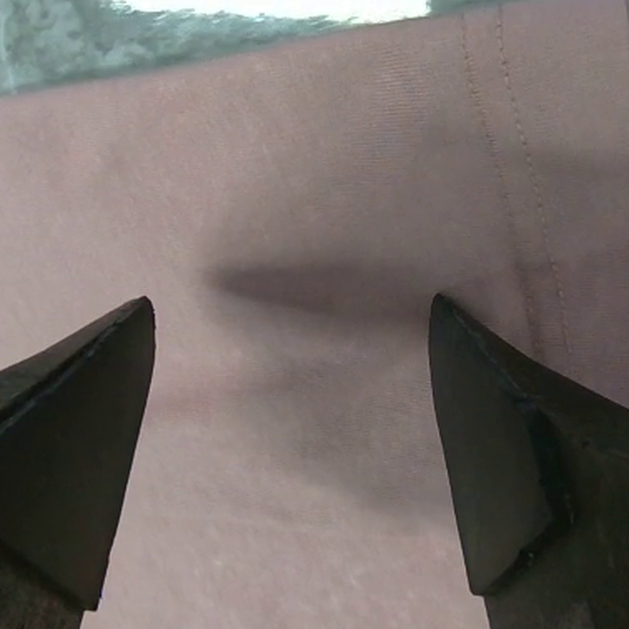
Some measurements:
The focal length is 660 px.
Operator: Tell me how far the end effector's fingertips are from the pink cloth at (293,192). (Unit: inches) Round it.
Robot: 1
